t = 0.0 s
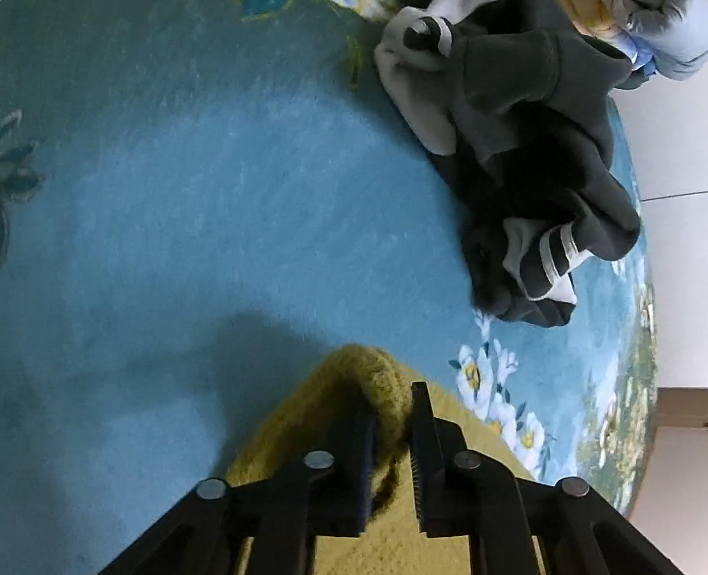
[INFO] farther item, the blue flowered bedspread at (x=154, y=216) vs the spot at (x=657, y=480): the spot at (x=657, y=480)
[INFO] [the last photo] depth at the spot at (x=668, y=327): 112 centimetres
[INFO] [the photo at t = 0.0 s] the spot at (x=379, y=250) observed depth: 21 centimetres
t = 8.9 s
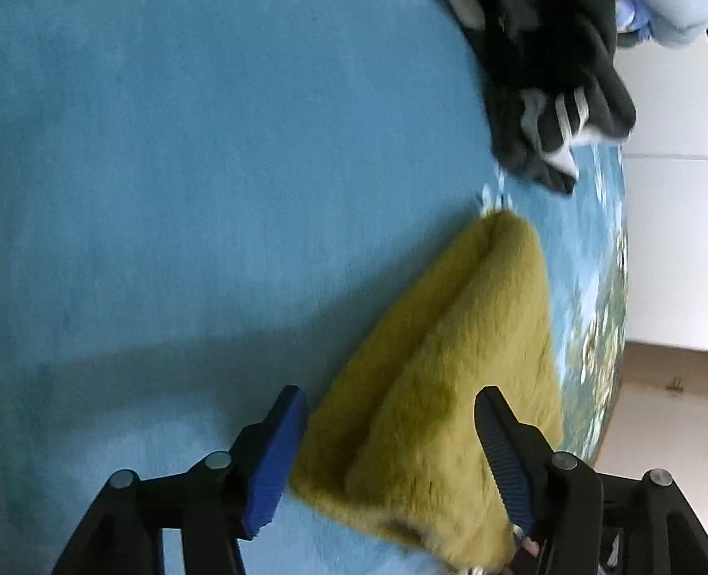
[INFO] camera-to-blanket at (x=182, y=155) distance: 11 centimetres
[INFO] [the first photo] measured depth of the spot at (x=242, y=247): 16 centimetres
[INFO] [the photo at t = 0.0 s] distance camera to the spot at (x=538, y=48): 13 centimetres
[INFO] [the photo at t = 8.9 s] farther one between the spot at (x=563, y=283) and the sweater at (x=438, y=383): the spot at (x=563, y=283)
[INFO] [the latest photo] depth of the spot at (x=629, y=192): 115 centimetres
